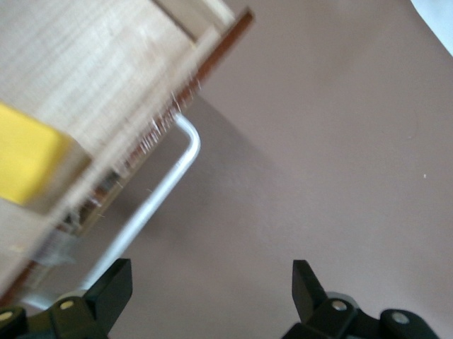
Which way should you move, and how far in each direction, so you point directly at the yellow block (cm)? Count right and up as positive.

(-10.6, +7.7)

